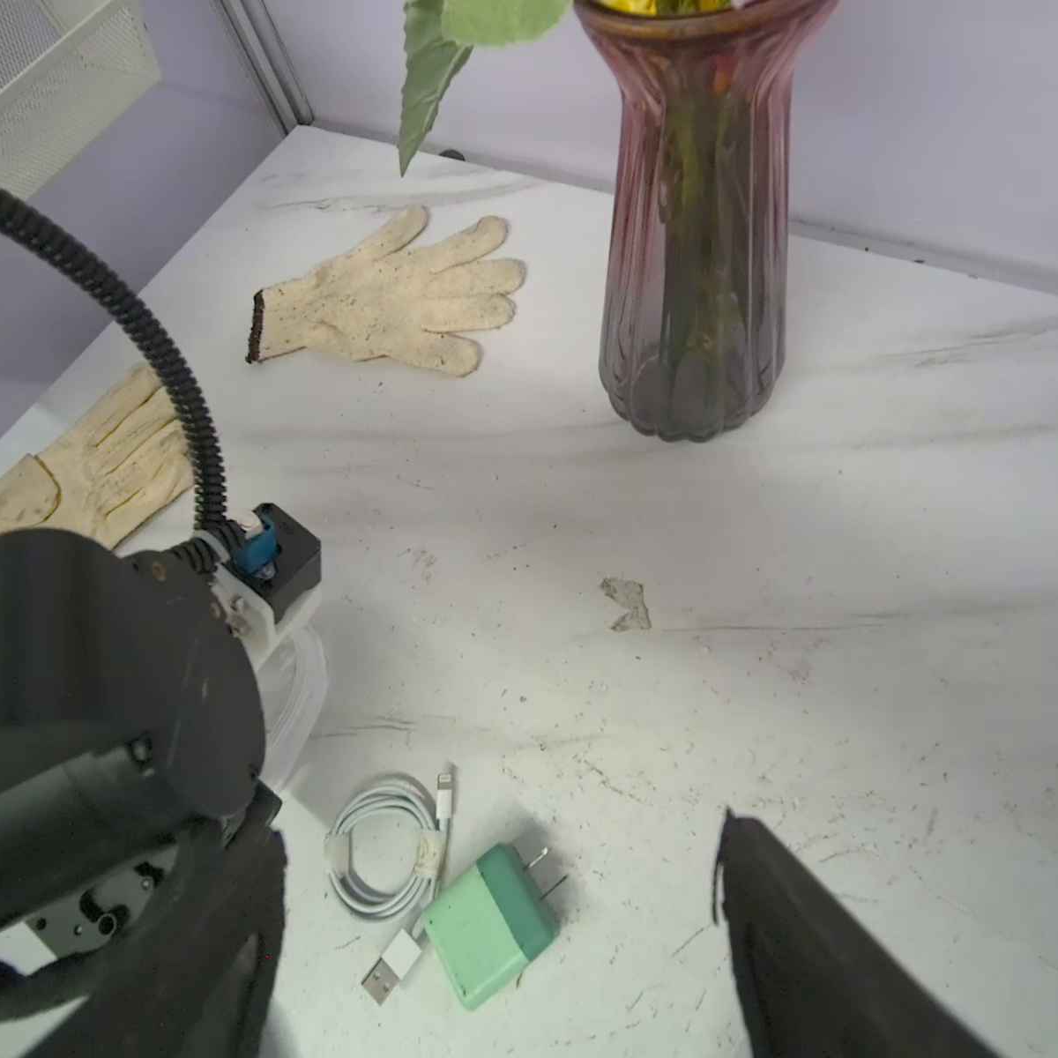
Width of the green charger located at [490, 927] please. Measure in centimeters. Best guess: 4.9 cm.
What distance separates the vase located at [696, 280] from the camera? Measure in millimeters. 274 mm.
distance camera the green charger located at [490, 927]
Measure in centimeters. It's about 24.8 cm away.
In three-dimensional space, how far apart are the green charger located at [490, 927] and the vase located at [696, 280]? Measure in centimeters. roughly 28.0 cm
